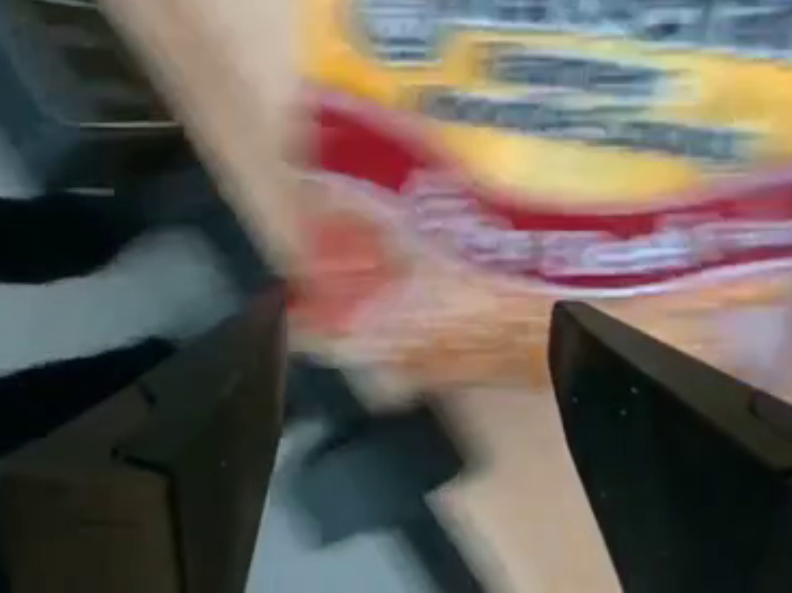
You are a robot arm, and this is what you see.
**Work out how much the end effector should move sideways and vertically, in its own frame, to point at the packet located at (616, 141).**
right: 3.9 cm and up: 2.1 cm

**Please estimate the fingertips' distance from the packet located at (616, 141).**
5.6 cm

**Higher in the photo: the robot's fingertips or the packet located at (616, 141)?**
the packet located at (616, 141)

